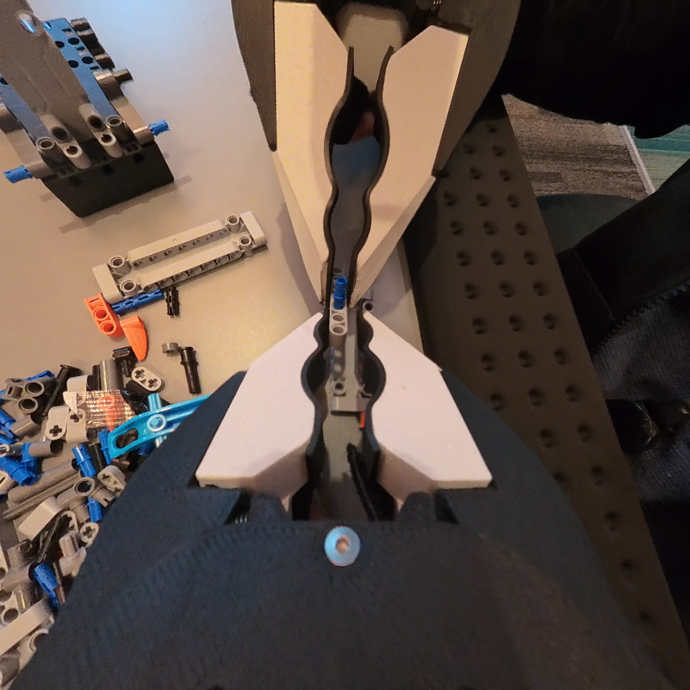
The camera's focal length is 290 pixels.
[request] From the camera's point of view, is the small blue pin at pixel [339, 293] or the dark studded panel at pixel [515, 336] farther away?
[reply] the dark studded panel
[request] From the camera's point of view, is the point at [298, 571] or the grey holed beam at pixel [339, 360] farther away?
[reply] the grey holed beam at pixel [339, 360]
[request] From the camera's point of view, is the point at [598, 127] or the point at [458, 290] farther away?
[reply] the point at [598, 127]
